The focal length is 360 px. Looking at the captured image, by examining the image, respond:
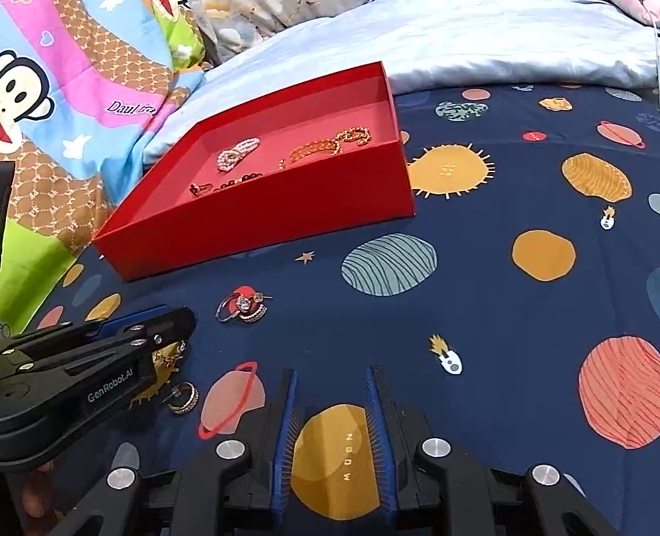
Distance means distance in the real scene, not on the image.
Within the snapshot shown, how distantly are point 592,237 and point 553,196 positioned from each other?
0.041 m

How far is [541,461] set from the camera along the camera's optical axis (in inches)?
3.75

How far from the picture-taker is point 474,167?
230mm

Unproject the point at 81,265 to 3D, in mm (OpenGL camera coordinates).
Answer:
(-293, 8, -356)

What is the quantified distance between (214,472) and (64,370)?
7.3 centimetres

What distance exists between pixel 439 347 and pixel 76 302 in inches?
13.01

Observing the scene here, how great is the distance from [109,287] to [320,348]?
0.231 meters

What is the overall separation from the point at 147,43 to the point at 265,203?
76.7 cm

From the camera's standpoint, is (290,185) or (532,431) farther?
(290,185)

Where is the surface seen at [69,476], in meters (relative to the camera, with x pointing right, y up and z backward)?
(-0.157, -0.121, -0.148)

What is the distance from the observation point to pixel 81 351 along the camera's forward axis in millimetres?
111

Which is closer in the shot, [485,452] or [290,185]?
[485,452]

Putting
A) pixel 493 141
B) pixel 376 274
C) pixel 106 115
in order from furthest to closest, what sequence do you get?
pixel 106 115, pixel 493 141, pixel 376 274

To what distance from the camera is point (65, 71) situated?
0.490 m

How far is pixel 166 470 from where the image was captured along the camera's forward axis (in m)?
0.139

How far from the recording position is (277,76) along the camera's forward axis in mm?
525

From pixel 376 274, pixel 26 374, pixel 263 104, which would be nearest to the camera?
pixel 26 374

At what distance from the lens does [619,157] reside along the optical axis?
195 millimetres

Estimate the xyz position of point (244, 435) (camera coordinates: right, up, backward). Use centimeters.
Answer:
(-2.2, -4.3, -8.4)

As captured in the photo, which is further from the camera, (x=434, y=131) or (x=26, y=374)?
(x=434, y=131)

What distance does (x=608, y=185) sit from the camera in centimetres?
17.8

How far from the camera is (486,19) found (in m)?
0.557

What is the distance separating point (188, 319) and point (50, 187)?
42.6 cm
